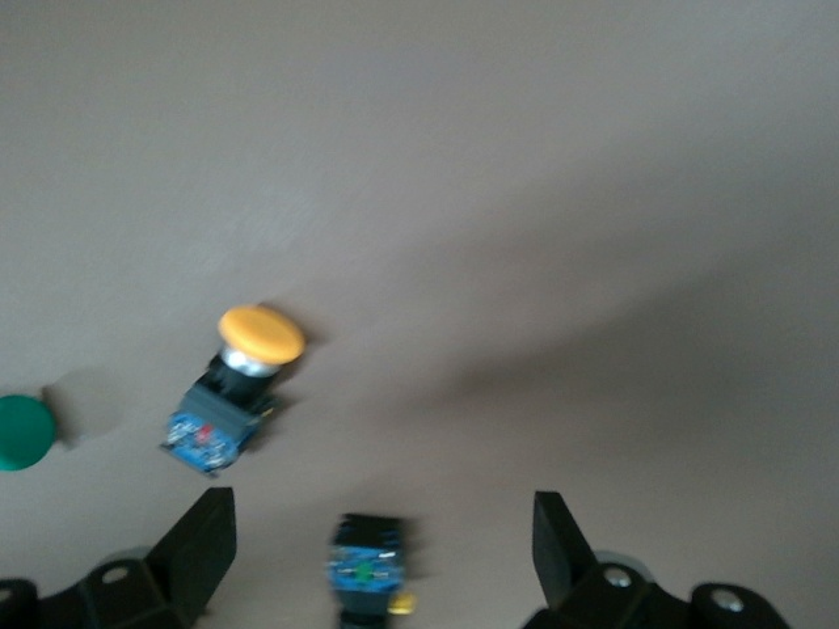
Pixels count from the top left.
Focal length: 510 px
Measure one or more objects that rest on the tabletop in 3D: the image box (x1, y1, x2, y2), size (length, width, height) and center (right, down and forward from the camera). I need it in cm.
1. yellow push button switch: [219, 305, 305, 366]; [3.8, 1.7, 3.2]; [-7.3, 0.9, 24.5] cm

